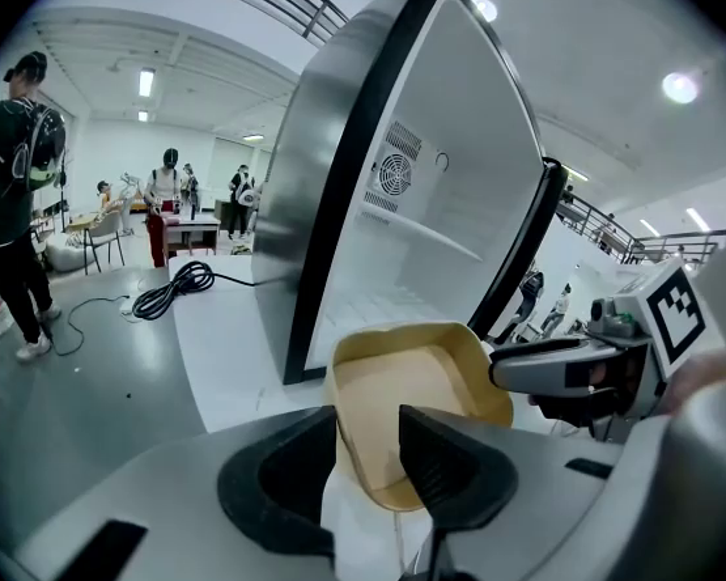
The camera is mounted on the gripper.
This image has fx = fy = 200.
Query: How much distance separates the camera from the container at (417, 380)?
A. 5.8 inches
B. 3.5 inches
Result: A
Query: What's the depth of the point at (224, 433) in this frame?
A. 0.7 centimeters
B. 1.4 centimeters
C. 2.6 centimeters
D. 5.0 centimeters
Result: D
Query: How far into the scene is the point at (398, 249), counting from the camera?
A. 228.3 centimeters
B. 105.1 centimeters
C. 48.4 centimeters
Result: C
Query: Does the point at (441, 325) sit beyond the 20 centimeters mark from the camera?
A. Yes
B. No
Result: B
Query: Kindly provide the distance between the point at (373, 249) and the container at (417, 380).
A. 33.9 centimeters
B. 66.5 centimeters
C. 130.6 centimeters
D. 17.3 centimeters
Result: A
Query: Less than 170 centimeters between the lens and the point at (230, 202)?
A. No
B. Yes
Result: A
